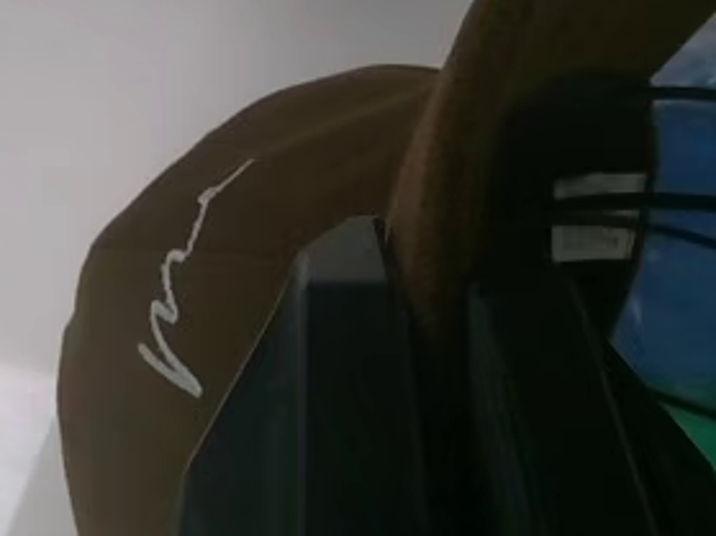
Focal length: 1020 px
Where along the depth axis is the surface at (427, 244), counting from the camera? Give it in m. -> 0.081
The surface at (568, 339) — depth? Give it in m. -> 0.073
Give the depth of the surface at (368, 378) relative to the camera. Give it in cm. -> 7.1
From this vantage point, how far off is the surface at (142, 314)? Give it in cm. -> 15.2
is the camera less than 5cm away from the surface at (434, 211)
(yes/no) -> No.
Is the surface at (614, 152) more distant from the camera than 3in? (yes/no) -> Yes.
